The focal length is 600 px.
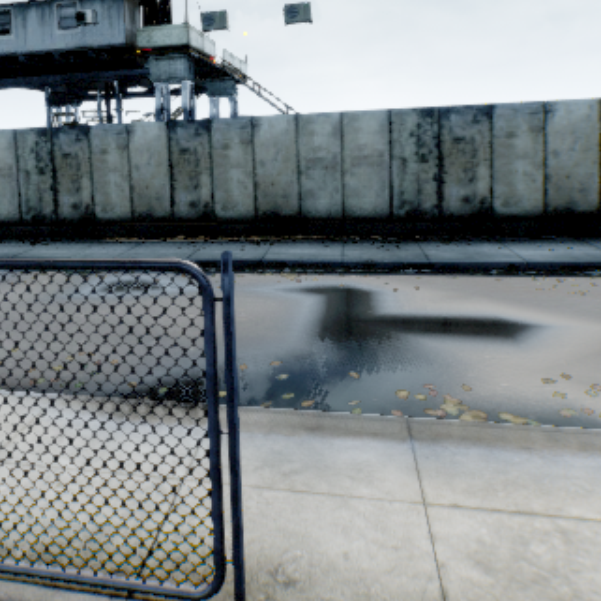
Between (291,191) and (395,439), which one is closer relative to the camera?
(395,439)

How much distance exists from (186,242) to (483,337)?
30.5ft

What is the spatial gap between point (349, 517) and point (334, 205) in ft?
40.4

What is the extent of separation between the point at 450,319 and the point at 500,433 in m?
4.24

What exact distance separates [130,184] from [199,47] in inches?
318

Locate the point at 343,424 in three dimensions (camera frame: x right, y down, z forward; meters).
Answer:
(0.37, 1.16, 6.37)

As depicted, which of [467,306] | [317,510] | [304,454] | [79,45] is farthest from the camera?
[79,45]

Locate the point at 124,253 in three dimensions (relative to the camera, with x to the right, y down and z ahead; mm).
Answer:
(-4552, -1209, 15018)

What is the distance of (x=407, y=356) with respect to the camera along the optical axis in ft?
28.7

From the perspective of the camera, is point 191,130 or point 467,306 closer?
point 467,306

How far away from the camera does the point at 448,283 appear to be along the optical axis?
12.7 m

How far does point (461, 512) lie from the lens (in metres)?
5.09

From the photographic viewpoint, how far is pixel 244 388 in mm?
7623

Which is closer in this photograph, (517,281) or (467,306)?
(467,306)

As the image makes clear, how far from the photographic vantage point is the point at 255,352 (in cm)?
880

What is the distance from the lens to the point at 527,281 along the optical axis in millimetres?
12795

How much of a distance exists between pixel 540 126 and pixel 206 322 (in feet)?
47.8

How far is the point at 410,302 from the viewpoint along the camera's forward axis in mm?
11353

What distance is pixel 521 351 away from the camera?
902cm

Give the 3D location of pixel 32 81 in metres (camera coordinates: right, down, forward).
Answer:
(-10.30, -8.41, 20.86)

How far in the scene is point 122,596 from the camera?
4.04 metres

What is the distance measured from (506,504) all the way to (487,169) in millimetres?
12290

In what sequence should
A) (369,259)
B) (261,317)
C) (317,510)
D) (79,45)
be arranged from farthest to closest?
(79,45) → (369,259) → (261,317) → (317,510)
